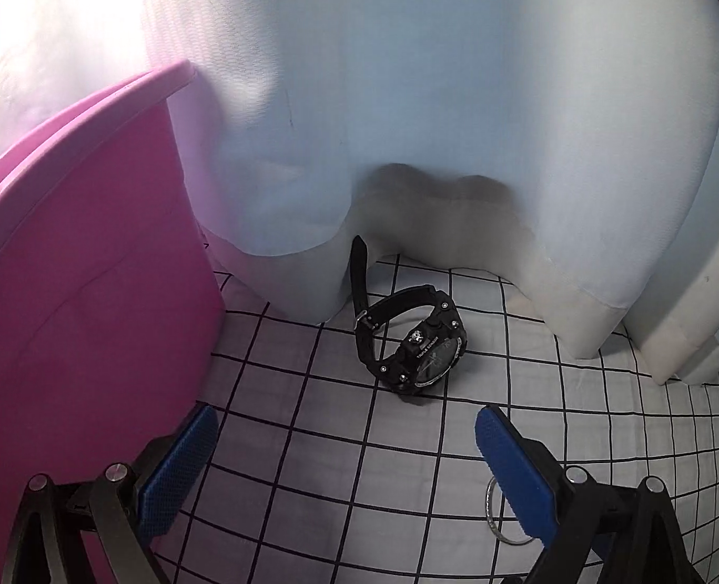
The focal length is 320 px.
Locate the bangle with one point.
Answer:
(503, 515)

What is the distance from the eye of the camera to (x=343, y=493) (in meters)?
0.162

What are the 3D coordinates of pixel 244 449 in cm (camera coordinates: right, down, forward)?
(-7.2, 9.9, 17.7)

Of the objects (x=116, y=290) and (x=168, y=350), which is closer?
(x=116, y=290)

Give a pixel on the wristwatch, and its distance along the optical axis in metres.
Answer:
(411, 346), 0.169 metres

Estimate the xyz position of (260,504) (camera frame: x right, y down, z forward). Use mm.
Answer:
(-59, 126, 155)

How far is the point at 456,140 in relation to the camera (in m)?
0.199

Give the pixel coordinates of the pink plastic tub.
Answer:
(58, 331)

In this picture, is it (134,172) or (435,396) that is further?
(435,396)

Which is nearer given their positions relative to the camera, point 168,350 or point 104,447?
point 104,447

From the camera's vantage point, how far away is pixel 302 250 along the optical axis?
0.194m

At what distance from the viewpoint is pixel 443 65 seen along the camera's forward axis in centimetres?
16.2

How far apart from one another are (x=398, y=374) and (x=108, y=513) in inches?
6.04

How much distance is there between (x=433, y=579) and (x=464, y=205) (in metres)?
0.256

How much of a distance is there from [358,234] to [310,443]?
16.4cm

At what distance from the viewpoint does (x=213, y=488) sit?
159 millimetres

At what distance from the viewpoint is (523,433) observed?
0.596 ft

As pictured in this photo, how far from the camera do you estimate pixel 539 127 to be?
15.8 centimetres

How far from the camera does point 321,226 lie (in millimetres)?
192

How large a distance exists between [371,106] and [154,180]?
14.3cm
